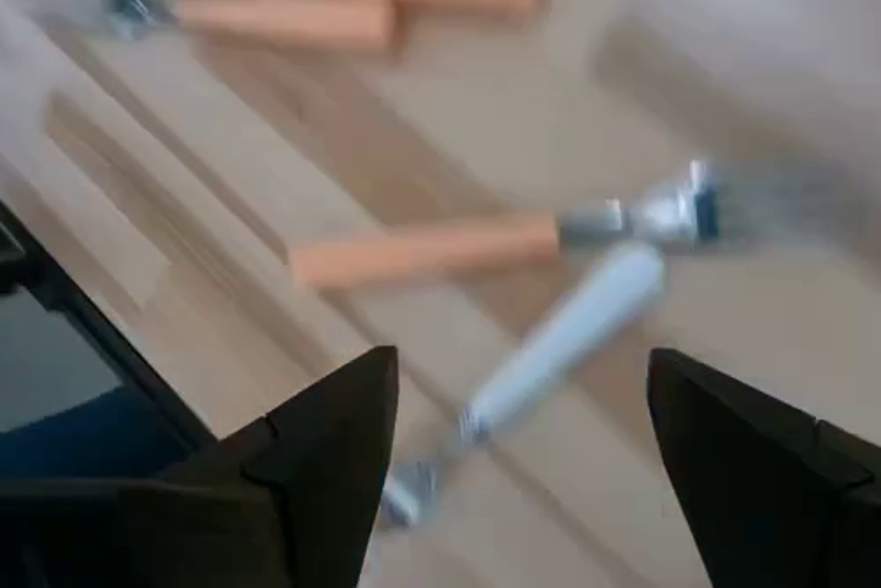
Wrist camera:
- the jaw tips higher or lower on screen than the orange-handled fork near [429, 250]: lower
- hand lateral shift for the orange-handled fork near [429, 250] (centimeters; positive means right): -2.7
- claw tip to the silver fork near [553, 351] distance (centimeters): 9.4
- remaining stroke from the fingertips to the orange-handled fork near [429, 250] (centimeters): 11.0
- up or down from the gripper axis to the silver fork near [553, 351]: down
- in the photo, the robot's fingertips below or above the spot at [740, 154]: below
